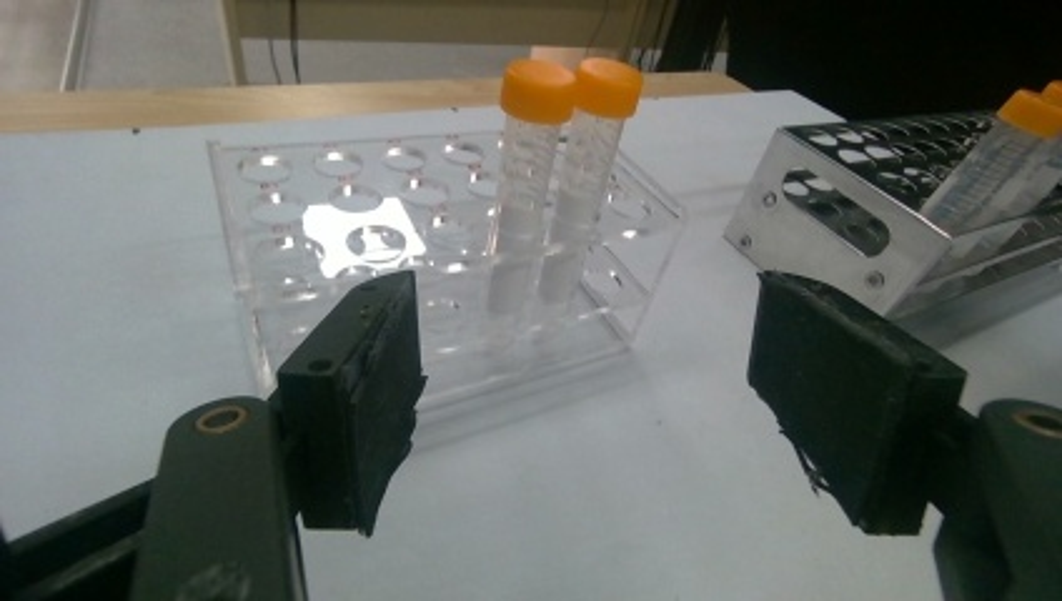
Of the orange cap located at (537,81) and the perforated metal rack located at (827,224), the camera is farther from the perforated metal rack.
